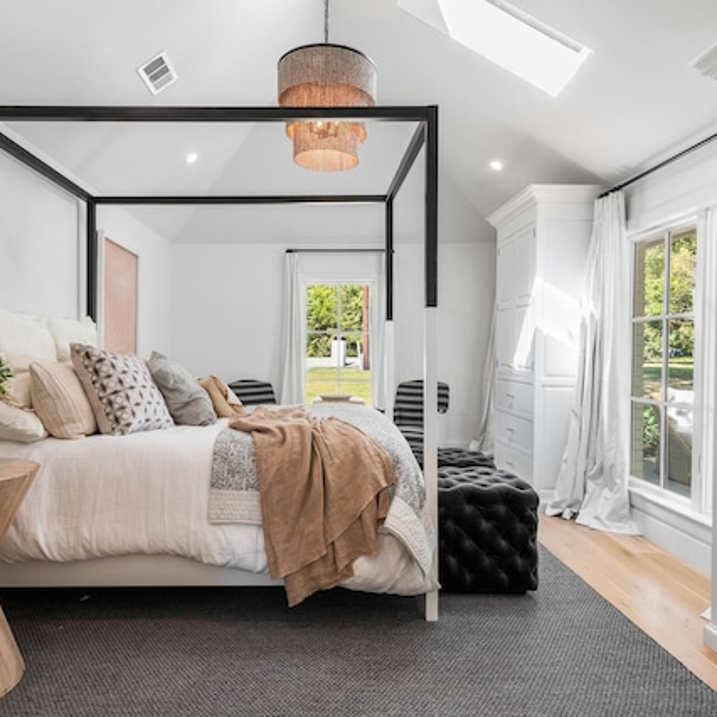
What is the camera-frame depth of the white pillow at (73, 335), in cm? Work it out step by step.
Edges: (50, 334), (98, 334)
True size across the view ≈ 25.9 cm
Size in pixels = 98 - 50 = 48 px
Focal length ≈ 630 px
Depth = focal length * true size / size in pixels = 630 * 25.9 / 48 = 339.9 cm
